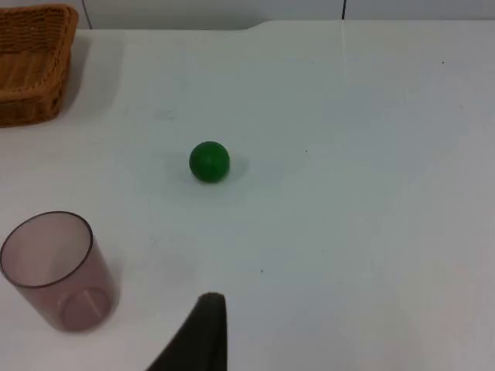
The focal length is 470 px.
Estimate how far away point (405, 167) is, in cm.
52.9
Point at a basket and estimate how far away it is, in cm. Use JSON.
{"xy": [35, 62], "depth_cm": 67.8}
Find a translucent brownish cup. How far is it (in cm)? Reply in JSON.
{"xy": [54, 270], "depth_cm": 41.3}
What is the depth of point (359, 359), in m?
0.388
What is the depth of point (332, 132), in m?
0.571
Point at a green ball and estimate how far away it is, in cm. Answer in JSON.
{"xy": [209, 161], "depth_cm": 50.6}
